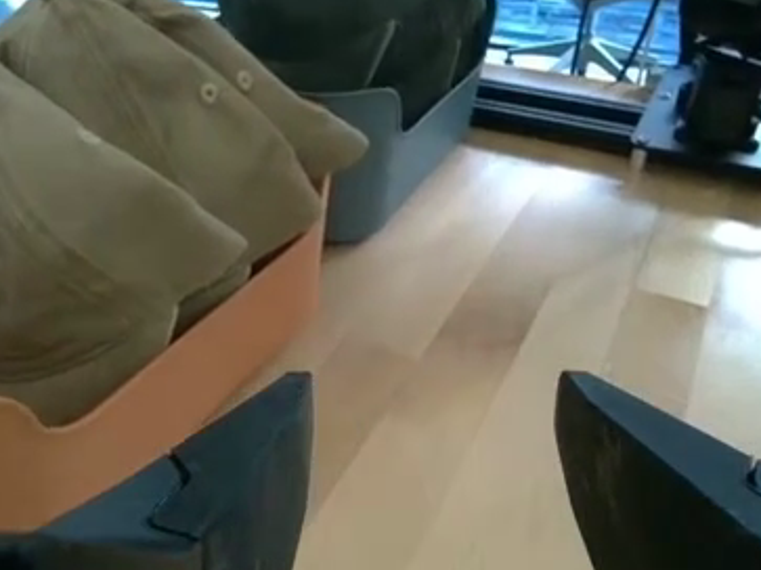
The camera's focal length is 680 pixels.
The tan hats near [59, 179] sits 176 mm from the gripper's fingertips.
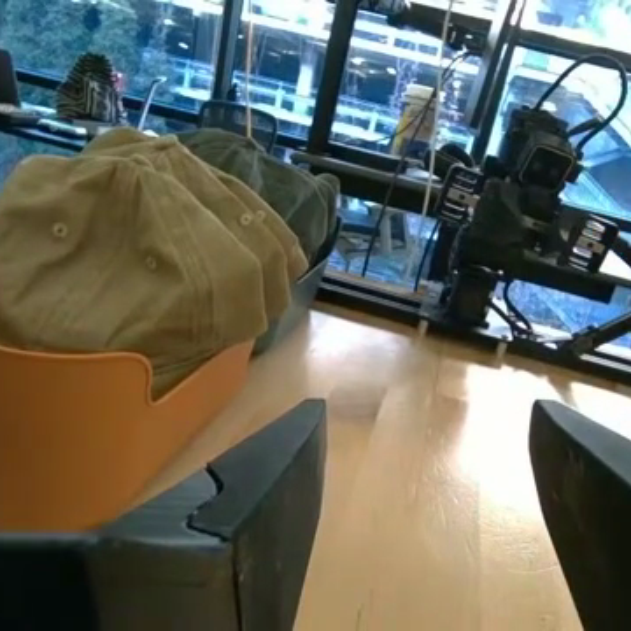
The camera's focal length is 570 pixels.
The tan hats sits 251 mm from the gripper's fingertips.
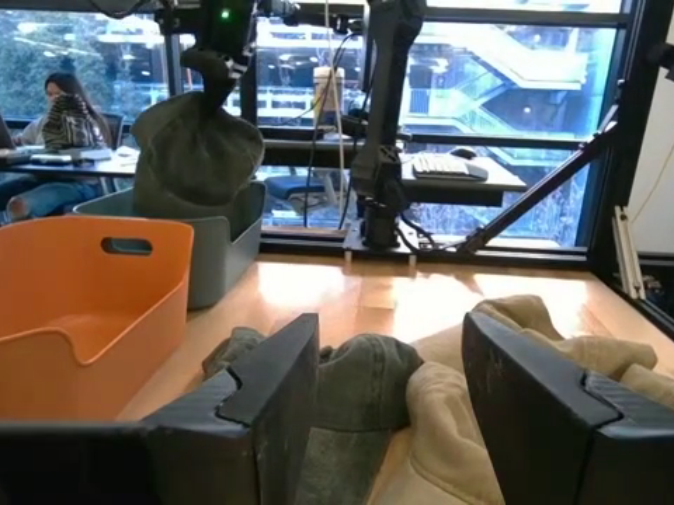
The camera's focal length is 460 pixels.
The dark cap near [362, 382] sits 239 mm from the gripper's fingertips.
